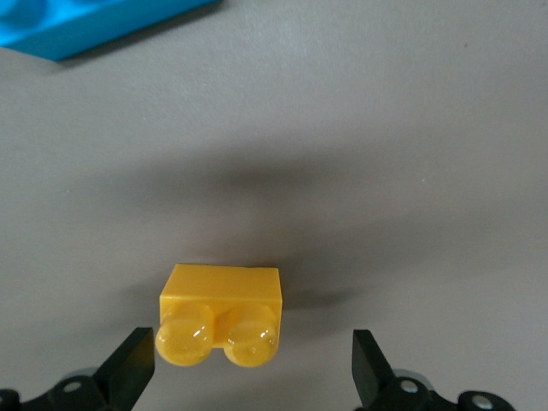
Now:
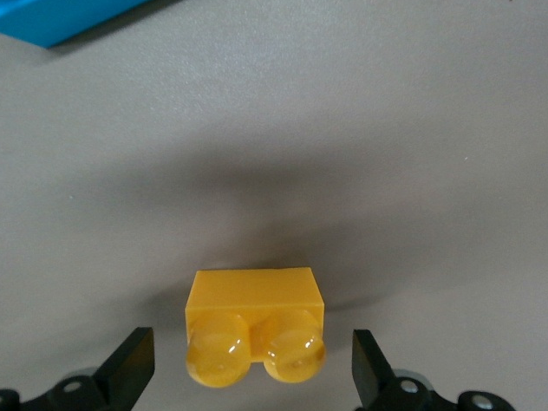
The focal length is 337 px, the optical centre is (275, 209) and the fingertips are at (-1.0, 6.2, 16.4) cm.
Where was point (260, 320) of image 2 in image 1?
[225, 310]
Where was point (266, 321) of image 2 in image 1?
[230, 312]
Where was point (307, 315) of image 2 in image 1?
[266, 309]
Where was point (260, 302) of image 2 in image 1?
[227, 295]
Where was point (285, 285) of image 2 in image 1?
[252, 282]
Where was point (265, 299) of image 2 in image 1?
[232, 293]
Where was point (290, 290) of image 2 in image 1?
[255, 286]
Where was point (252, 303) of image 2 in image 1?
[220, 295]
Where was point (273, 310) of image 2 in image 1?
[237, 303]
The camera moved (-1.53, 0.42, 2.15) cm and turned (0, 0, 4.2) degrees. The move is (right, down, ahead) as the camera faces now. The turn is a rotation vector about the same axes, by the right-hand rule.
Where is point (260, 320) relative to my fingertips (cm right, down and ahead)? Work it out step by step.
In image 1: (225, 310)
Lens distortion: small
With the camera's turn undone = (225, 310) rotated by (0, 0, -4.2) degrees = (233, 313)
Disparity in x = 233 - 260 = -27 px
Pixels from centre = 233 - 275 = -42 px
Depth = (focal length · move right - pixels from centre · move ahead) / disparity = (337 · (-1.53) - (-42) · 2.15) / (-27) = (-515.61 - (-90.3)) / (-27) = -425.31 / (-27) = 15.8 cm
Right of the camera = (x - centre x) · depth / focal length = (260 - 275) · 15.8 / 337 = -0.7 cm
Down from the camera = (y - centre y) · depth / focal length = (320 - 209) · 15.8 / 337 = 5.2 cm
From the fingertips = (right, down, depth) - fingertips = (-0.7, 5.2, 15.8) - (-1.0, 6.2, 16.4) = (0.3, -1.0, -0.6) cm
If I closed now, would that point be between the fingertips? maybe
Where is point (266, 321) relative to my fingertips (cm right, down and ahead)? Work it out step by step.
In image 1: (230, 312)
Lens distortion: small
With the camera's turn undone = (230, 312) rotated by (0, 0, -4.2) degrees = (238, 315)
Disparity in x = 238 - 266 = -28 px
Pixels from centre = 238 - 275 = -37 px
Depth = (focal length · move right - pixels from centre · move ahead) / disparity = (337 · (-1.53) - (-37) · 2.15) / (-28) = (-515.61 - (-79.55)) / (-28) = -436.06 / (-28) = 15.6 cm
Right of the camera = (x - centre x) · depth / focal length = (266 - 275) · 15.6 / 337 = -0.4 cm
Down from the camera = (y - centre y) · depth / focal length = (321 - 209) · 15.6 / 337 = 5.2 cm
From the fingertips = (right, down, depth) - fingertips = (-0.4, 5.2, 15.6) - (-1.0, 6.2, 16.4) = (0.6, -1.0, -0.8) cm
If I closed now, would that point be between the fingertips? maybe
